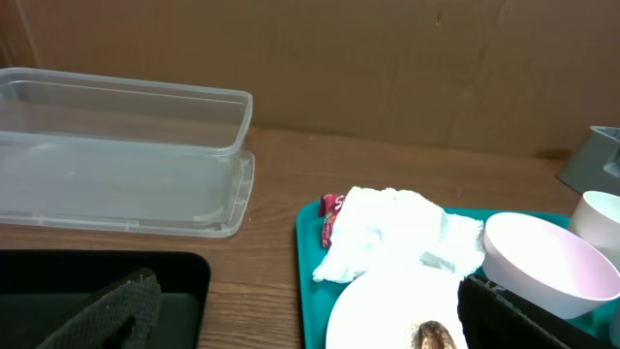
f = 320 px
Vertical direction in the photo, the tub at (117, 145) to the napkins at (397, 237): down.
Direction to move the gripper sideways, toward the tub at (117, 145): left.
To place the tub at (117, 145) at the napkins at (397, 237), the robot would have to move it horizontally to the right in the image.
